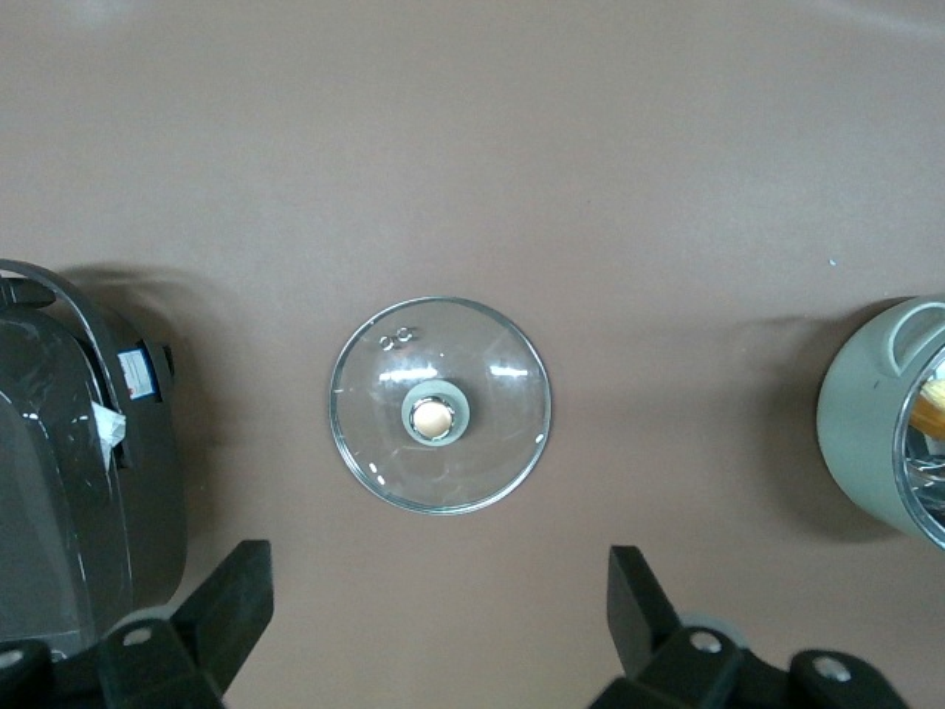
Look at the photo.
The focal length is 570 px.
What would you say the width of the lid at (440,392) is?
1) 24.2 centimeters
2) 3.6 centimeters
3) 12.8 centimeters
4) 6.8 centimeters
1)
